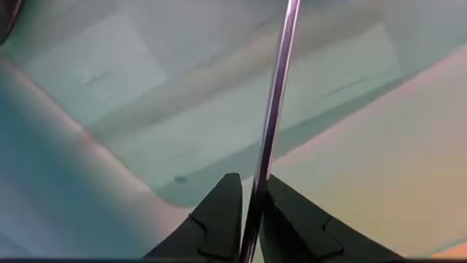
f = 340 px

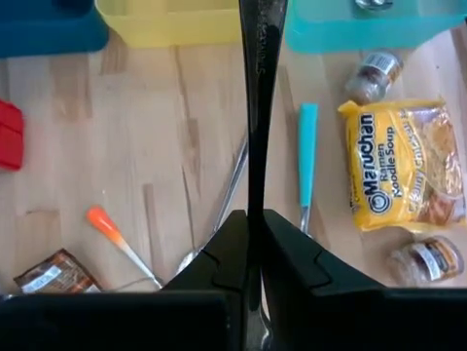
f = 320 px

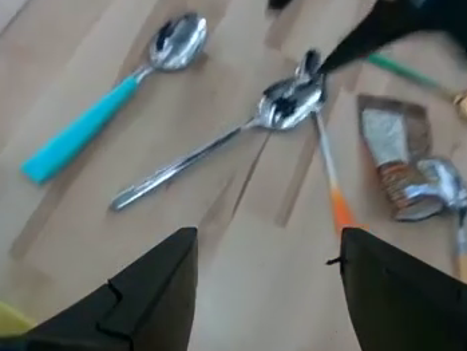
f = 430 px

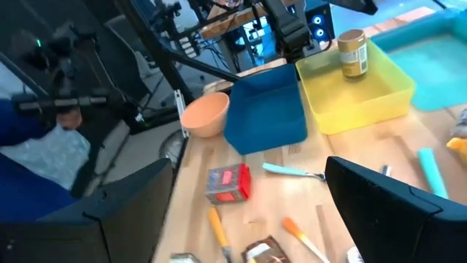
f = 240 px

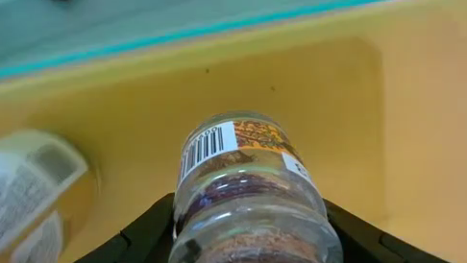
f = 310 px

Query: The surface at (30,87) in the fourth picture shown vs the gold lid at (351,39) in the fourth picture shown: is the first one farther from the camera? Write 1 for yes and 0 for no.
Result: 1
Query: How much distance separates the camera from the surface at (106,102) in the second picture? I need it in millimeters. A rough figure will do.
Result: The camera is 342 millimetres from the surface at (106,102) in the second picture.
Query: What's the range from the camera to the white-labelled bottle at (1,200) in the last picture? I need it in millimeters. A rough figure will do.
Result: About 92 millimetres from the camera.
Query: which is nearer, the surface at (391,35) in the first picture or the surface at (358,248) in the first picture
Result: It's the surface at (358,248) in the first picture.
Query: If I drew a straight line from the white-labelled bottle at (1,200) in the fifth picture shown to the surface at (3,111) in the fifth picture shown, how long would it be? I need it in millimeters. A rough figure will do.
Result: Estimated: 85 millimetres.
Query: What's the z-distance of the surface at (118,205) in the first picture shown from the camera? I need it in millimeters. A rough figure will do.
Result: Around 174 millimetres.
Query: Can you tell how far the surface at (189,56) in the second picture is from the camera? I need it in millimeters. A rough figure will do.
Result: Estimated at 356 millimetres.
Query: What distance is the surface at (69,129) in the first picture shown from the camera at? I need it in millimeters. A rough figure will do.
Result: I'd estimate 153 millimetres.
